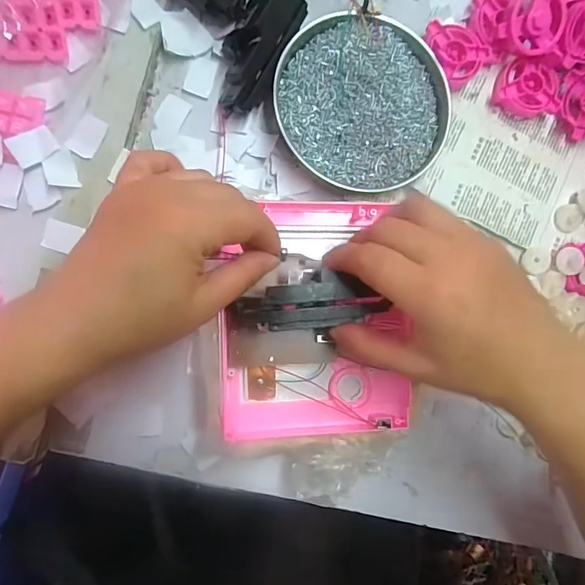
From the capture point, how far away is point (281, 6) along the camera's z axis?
1.057 ft

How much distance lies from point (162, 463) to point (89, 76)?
0.941ft

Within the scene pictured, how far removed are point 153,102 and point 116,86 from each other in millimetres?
27

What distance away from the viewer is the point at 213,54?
13.49 inches

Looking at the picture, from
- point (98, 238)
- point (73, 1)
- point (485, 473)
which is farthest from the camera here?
point (485, 473)

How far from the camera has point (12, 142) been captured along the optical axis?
0.30 m

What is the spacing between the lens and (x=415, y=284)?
0.21m

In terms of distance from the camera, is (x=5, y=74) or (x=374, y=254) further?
(x=5, y=74)

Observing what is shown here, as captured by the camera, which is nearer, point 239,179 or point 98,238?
point 98,238

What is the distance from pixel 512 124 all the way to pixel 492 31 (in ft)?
0.25

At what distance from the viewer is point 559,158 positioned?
384 millimetres

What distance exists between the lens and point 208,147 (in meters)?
0.34

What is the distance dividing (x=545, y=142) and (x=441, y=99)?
10.8 cm

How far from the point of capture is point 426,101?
1.159 feet

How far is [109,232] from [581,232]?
37.9 centimetres

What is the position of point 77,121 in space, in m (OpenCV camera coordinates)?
(-0.153, -0.121, 0.316)

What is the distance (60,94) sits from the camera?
31.6cm

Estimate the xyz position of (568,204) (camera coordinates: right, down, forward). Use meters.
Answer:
(0.238, -0.075, 0.378)

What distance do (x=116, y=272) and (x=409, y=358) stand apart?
15.7 centimetres

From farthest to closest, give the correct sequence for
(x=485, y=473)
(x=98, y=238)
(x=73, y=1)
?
(x=485, y=473) > (x=73, y=1) > (x=98, y=238)

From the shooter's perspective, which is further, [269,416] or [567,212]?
[567,212]

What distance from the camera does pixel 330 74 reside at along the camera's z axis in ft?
1.12

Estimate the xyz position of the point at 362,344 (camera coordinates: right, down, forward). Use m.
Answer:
(0.042, 0.031, 0.260)
